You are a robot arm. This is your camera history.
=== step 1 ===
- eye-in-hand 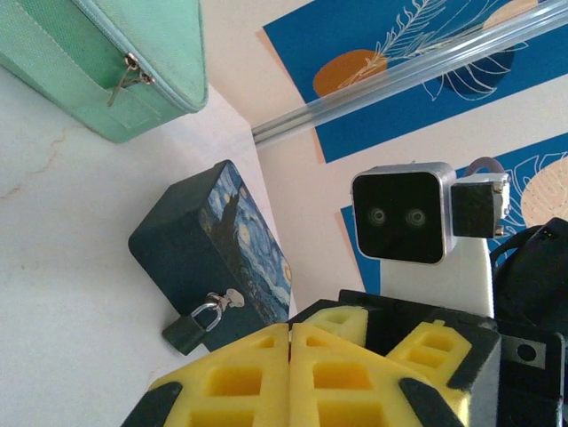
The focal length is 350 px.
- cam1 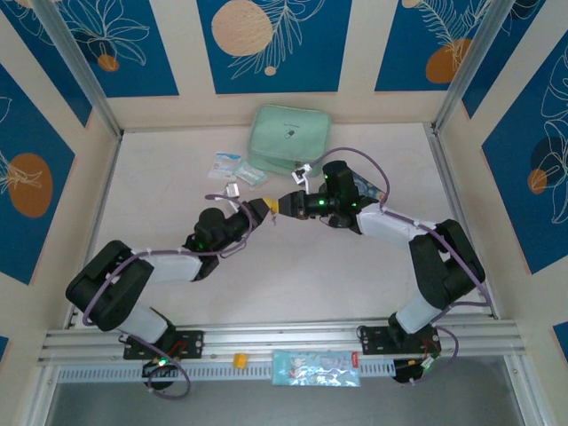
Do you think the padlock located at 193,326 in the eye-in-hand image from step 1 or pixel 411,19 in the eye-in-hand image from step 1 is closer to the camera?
padlock located at 193,326 in the eye-in-hand image from step 1
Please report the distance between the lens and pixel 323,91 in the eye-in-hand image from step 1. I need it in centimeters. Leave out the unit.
76.8
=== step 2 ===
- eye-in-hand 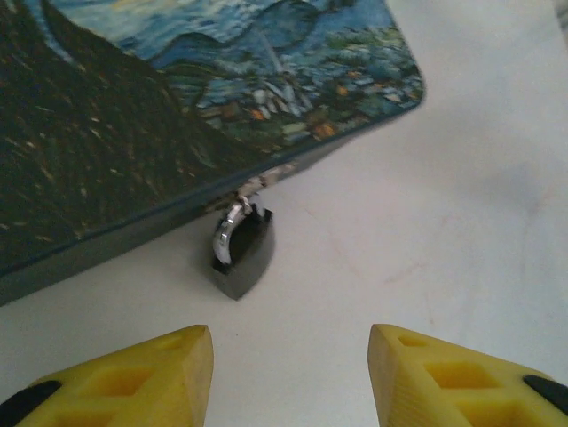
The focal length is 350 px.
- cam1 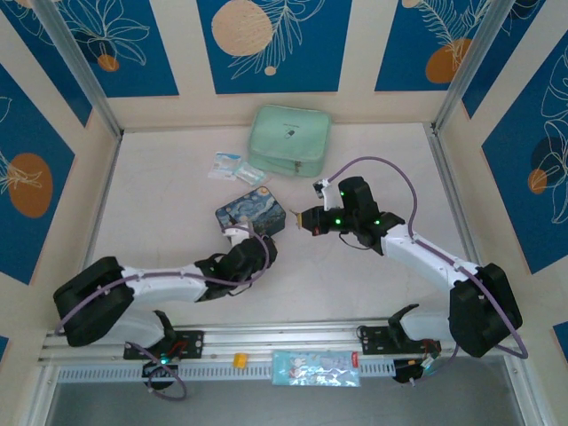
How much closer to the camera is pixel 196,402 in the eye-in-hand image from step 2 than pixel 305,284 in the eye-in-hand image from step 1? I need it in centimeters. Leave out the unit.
66.1
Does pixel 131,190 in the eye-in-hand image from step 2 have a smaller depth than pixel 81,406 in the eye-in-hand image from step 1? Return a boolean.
true
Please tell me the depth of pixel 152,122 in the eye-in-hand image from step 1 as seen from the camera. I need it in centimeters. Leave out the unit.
30.9
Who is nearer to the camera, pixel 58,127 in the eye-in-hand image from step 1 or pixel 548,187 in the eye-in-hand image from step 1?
pixel 58,127 in the eye-in-hand image from step 1
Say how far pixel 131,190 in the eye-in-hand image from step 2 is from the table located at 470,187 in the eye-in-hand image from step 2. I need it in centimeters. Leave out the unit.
28.3
